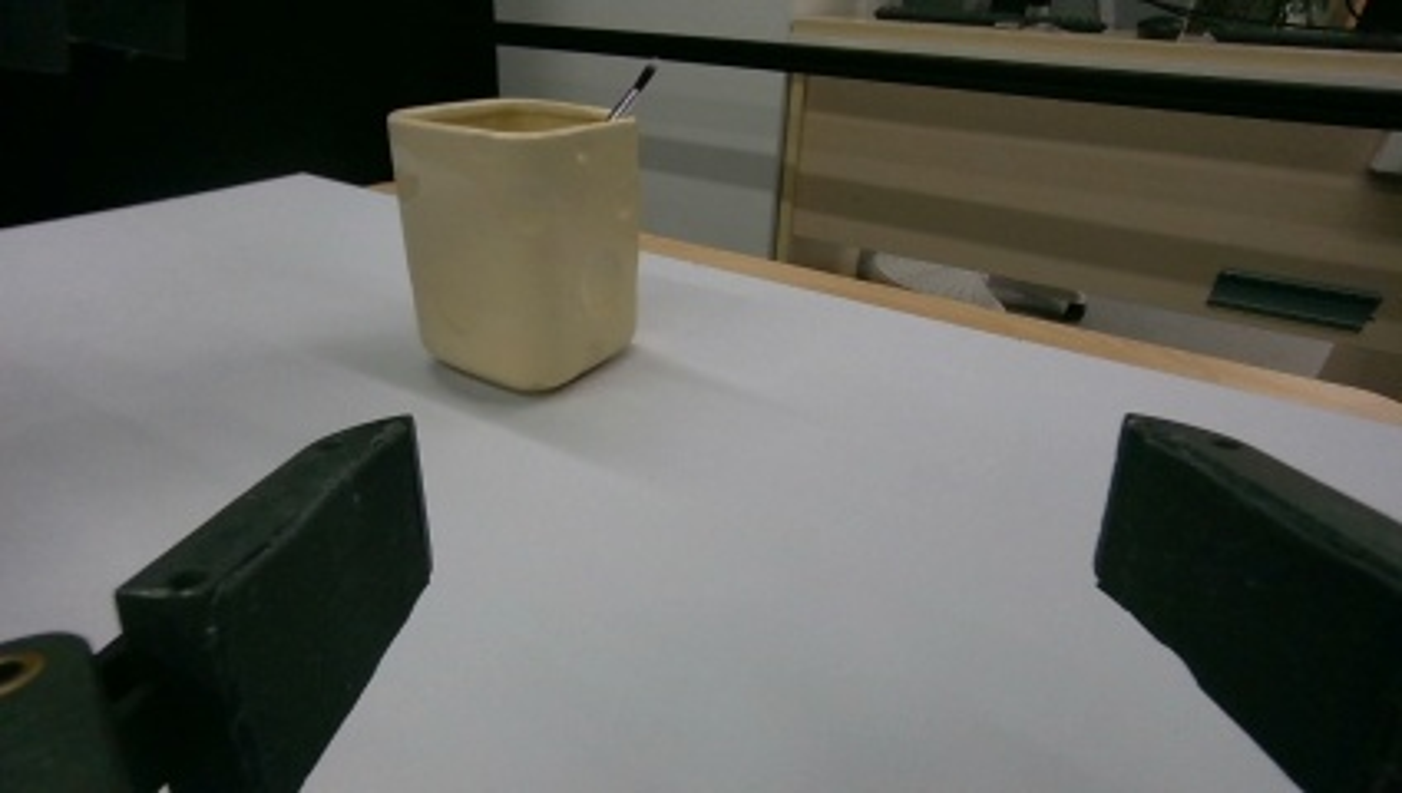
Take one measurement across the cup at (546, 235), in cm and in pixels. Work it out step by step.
Real size ≈ 9.9 cm
Opposite edges: (406, 259), (638, 221)
Size in the image = √((638 − 406)² + (259 − 221)²) = 235 px
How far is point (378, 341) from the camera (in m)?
0.353
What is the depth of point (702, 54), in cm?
119.9
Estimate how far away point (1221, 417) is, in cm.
32.2
